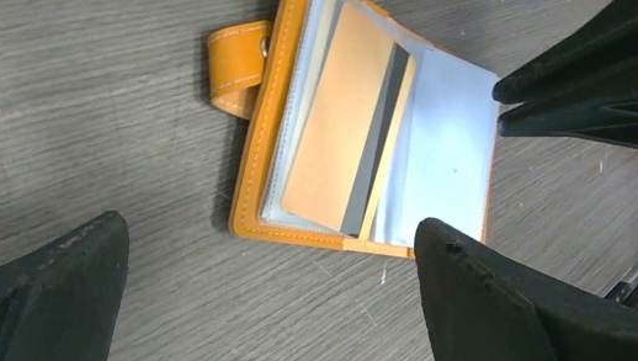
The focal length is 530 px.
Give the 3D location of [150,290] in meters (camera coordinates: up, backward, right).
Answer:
(-0.036, -0.174, -0.056)

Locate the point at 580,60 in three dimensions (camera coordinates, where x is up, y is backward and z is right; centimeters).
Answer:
(4.4, -20.0, 9.5)

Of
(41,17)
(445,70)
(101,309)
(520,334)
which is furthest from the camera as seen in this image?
(445,70)

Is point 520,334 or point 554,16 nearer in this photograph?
point 520,334

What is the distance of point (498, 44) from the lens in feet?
0.992

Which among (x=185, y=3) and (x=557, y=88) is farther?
(x=557, y=88)

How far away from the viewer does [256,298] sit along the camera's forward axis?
0.203m

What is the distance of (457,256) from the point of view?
115 mm

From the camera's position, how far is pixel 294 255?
0.214m

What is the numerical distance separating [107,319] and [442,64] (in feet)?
0.625

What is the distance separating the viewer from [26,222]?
147mm

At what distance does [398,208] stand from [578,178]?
19.4 cm

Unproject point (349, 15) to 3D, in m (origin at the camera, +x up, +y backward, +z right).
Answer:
(0.065, -0.207, 0.012)

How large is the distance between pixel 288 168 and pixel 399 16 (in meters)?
0.102

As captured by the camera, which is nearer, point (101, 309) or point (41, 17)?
point (101, 309)

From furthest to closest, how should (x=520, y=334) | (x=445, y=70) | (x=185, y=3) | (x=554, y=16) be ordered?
(x=554, y=16) → (x=445, y=70) → (x=185, y=3) → (x=520, y=334)

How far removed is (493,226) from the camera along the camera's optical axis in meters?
0.308

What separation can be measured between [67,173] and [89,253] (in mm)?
51

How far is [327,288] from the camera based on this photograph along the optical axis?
22.7 centimetres

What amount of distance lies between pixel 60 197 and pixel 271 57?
0.276 ft

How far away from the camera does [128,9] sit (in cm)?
16.3

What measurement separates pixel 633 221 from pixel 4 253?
44.9cm

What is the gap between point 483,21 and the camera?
11.48 inches
